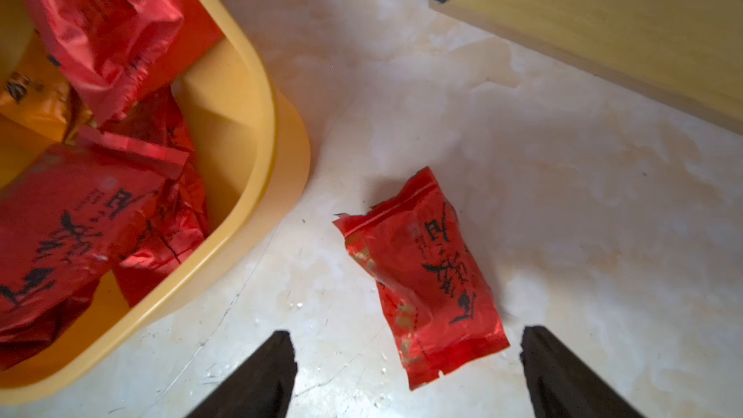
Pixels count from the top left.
How far past the fingertips, in the pointing direction, is the red tea bag seen at (122,19), in mm? Return JSON.
Answer: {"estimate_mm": 96}
You're looking through the wrist camera. How would you move to aim straight at the red packet seen at (405,244), in mm? Return JSON. Positive means right and down.
Answer: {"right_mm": -1, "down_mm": -5}
how far is the red tea bag seen at (122,19) off the gripper centerline, left or right, in mm? Return JSON. Positive means right.
Answer: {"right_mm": -141}
